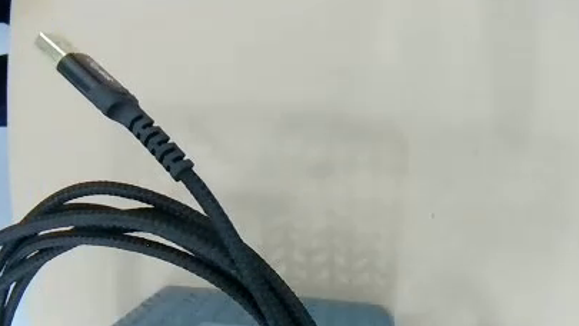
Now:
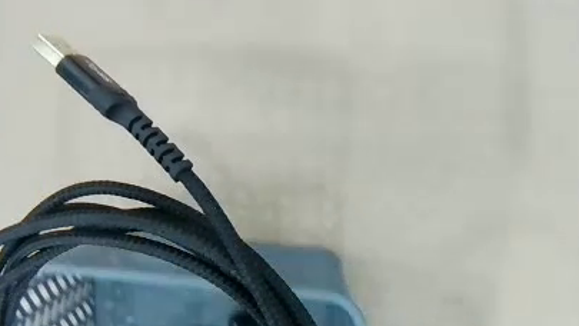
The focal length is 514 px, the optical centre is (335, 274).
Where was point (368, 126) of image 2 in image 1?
[422, 192]
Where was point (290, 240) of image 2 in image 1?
[346, 299]
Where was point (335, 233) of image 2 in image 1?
[388, 291]
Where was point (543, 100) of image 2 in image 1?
out of view
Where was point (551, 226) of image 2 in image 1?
out of view
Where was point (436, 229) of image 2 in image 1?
[483, 287]
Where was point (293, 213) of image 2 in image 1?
[349, 274]
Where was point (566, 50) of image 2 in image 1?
out of view
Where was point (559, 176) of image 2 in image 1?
out of view
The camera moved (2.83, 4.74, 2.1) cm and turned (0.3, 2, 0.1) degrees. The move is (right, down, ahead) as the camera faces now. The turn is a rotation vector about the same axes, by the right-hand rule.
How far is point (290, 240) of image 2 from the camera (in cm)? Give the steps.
Same point in image 1: (346, 299)
Lens distortion: small
With the camera's turn undone = (346, 299) rotated by (-0.3, -2, -0.1) degrees = (328, 302)
Disparity in y = 302 - 240 = 62 px
Pixels from centre = 302 - 274 = 28 px
Depth = (focal length * move down - pixels from centre * move ahead) / disparity = (514 * 4.74 - 28 * 2.1) / 62 = (2436.36 - 58.8) / 62 = 2377.56 / 62 = 38.3 cm
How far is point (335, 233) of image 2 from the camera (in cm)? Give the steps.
Same point in image 1: (388, 291)
Lens distortion: small
With the camera's turn undone = (388, 291) rotated by (-0.3, -2, -0.1) degrees = (370, 294)
Disparity in y = 294 - 233 = 61 px
Pixels from centre = 294 - 274 = 20 px
Depth = (focal length * move down - pixels from centre * move ahead) / disparity = (514 * 4.74 - 20 * 2.1) / 61 = (2436.36 - 42) / 61 = 2394.36 / 61 = 39.3 cm
